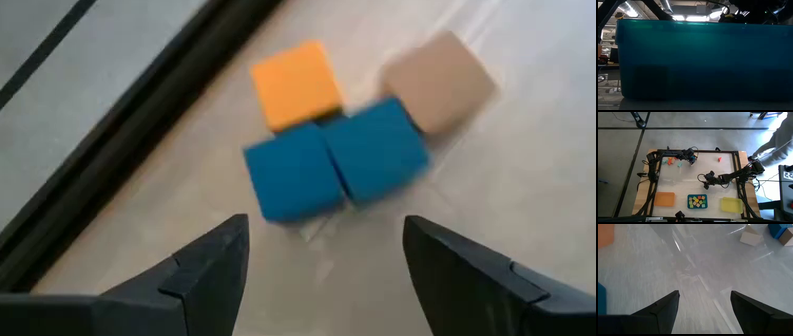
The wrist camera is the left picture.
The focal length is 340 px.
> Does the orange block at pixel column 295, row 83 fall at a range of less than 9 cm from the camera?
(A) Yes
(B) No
B
